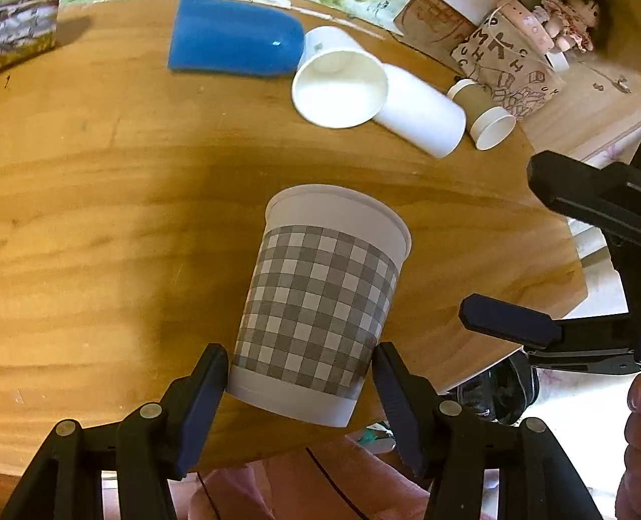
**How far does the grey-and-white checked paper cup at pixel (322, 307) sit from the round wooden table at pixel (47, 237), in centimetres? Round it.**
approx 15 centimetres

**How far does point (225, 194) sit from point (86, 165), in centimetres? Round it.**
approx 9 centimetres

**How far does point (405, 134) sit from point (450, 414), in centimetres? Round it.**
approx 24 centimetres

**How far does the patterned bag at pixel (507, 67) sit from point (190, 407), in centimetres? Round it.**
approx 62 centimetres

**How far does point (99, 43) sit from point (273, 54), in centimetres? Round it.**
approx 16 centimetres

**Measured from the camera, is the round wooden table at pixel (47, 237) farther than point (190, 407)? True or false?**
True

